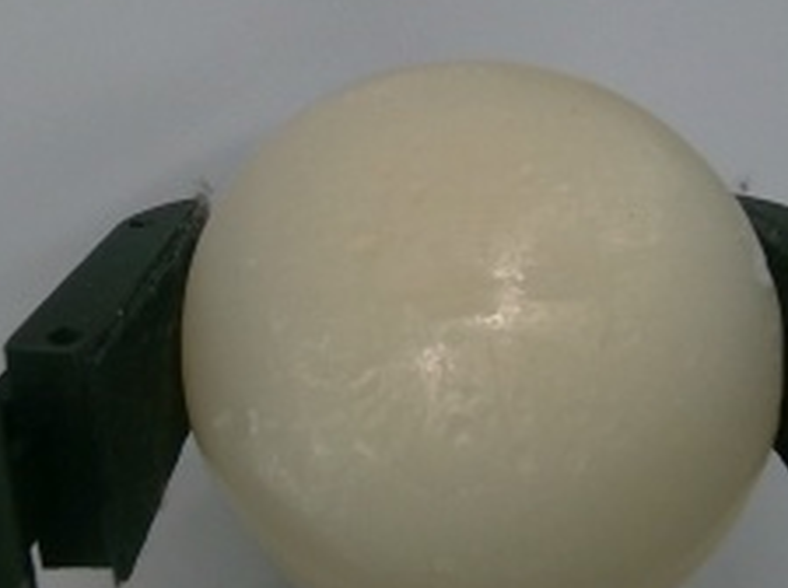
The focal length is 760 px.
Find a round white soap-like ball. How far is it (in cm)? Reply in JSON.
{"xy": [485, 327], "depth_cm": 7.0}
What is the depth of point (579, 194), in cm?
7.6
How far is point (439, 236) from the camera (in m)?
0.074
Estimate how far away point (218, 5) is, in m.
0.180
